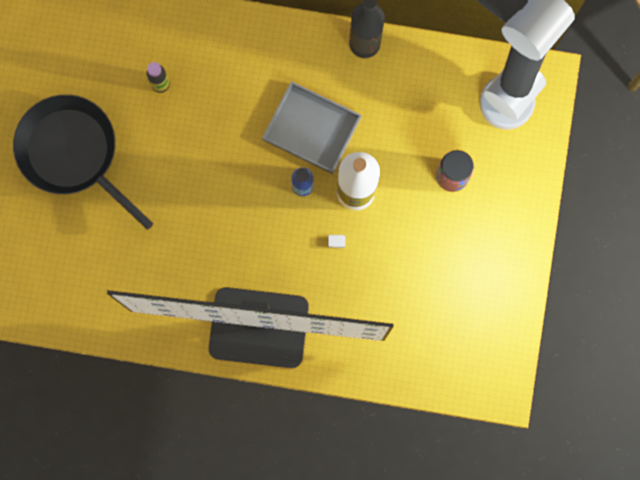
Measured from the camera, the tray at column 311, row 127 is 3.19 metres away.
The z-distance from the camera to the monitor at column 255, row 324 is 2.99 metres.
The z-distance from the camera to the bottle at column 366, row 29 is 3.02 metres.
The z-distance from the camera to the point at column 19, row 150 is 3.15 metres.
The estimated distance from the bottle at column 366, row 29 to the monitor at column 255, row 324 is 0.71 metres.
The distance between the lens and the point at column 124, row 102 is 3.20 metres.
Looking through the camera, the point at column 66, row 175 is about 3.17 metres away.
